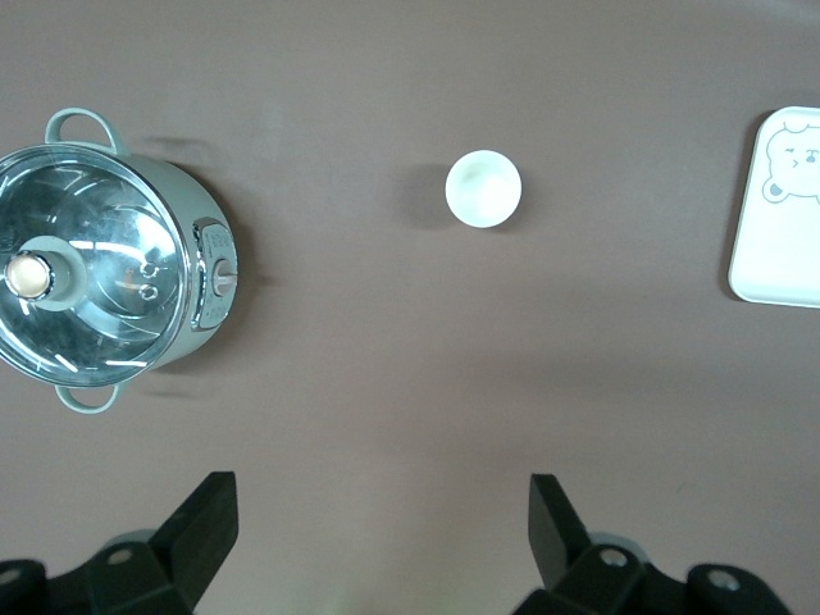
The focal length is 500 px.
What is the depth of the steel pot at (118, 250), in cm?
51.2
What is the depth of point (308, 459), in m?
0.66
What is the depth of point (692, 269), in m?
0.59
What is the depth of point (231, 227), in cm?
60.7
